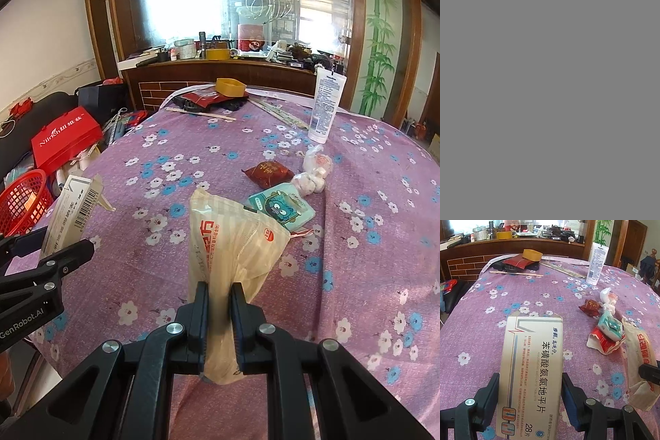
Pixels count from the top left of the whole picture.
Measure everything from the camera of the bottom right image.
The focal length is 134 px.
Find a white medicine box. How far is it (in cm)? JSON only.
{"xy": [531, 381], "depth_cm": 10.1}
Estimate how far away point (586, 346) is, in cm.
23.8
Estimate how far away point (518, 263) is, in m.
0.402
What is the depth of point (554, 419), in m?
0.089
